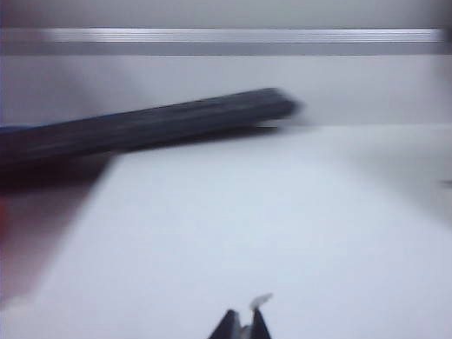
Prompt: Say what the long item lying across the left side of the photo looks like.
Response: It looks like a long, dark bar with a blunt end, though it's too blurry to say exactly what it is.

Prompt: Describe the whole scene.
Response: A blurry close view shows a pale, mostly empty surface with a long bar-like object reaching in from the left. A grey strip runs across the back, and the tips of a gripper poke in at the bottom. There is a hint of red at the left edge.

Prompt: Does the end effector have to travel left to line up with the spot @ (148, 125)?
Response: Yes.

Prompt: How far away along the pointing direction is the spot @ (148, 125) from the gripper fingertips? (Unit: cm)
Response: ~34.7 cm.

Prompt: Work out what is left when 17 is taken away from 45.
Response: 28 is left

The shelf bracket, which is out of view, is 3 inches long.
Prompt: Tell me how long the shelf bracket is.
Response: The shelf bracket is 3 inches long.

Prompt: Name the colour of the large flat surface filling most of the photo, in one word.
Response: White

